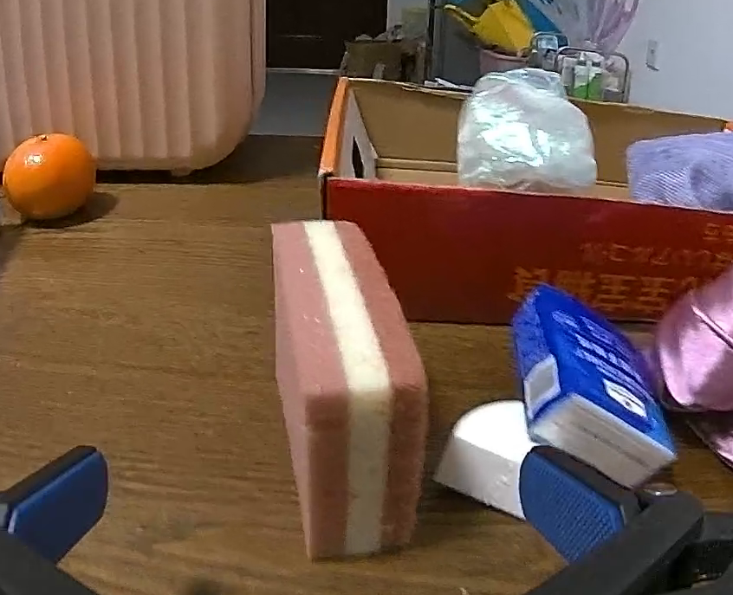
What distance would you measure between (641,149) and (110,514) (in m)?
0.362

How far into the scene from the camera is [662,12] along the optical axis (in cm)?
158.2

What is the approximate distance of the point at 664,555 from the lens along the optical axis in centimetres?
7.7

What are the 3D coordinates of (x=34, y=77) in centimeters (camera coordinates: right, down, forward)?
(-23.7, -16.0, 40.4)

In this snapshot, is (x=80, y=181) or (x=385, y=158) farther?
(x=385, y=158)

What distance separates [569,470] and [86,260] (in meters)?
0.308

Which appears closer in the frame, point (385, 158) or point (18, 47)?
point (18, 47)

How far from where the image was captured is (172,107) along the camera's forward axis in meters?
0.422

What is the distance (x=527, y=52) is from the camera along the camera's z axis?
2.140 meters

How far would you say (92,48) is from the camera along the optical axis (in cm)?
39.7

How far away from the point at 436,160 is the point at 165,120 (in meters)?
0.206

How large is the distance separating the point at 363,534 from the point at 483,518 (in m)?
0.046

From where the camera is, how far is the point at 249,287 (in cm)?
32.8

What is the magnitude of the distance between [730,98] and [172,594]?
150.7cm

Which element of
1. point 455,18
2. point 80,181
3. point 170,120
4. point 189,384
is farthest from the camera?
point 455,18

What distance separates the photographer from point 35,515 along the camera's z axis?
0.097 meters

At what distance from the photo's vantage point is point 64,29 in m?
0.388

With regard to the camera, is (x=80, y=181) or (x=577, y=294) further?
(x=80, y=181)

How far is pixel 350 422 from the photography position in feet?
0.519

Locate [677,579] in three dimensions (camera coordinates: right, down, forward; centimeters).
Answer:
(4.8, 4.3, 8.4)

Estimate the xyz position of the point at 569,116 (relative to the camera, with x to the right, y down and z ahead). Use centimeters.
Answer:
(8.9, -7.8, 26.5)

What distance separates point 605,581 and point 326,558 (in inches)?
5.19

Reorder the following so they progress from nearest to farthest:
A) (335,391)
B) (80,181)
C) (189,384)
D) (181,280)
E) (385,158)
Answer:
(335,391)
(189,384)
(181,280)
(80,181)
(385,158)
